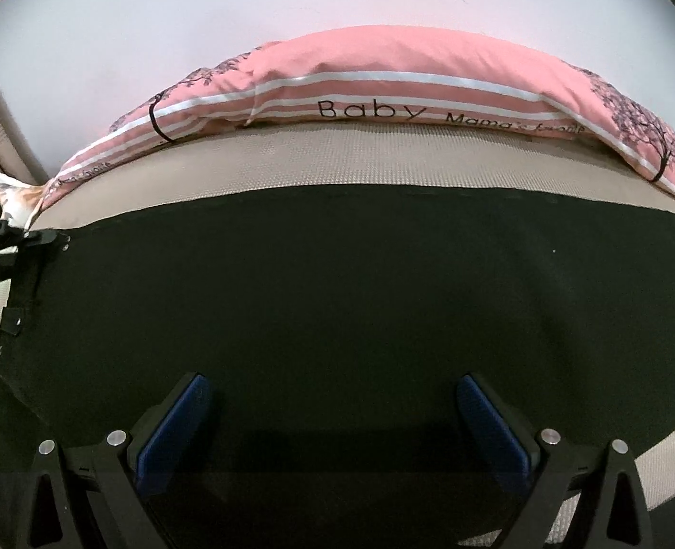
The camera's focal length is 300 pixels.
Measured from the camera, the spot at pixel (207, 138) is 275 mm away.
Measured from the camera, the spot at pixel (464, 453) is 92 mm away.
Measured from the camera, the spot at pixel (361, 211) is 175 mm away.
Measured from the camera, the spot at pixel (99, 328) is 146 mm away.
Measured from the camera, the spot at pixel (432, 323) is 128 mm away.
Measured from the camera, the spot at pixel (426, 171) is 195 mm away.
